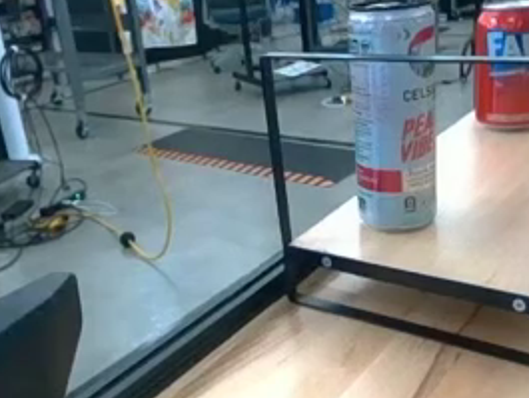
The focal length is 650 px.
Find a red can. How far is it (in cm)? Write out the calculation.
Pixel: (510, 23)
Edges: (511, 1), (511, 127)
Apparent size = 127 - 1 = 126 px
Real size ≈ 12.5 cm
Distance = focal length · real size / apparent size = 650 · 12.5 / 126 = 64.5 cm
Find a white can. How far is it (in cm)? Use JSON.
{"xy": [390, 25], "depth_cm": 40.9}
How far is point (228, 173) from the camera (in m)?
3.460
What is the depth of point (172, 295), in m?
2.294
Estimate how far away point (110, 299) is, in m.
2.315
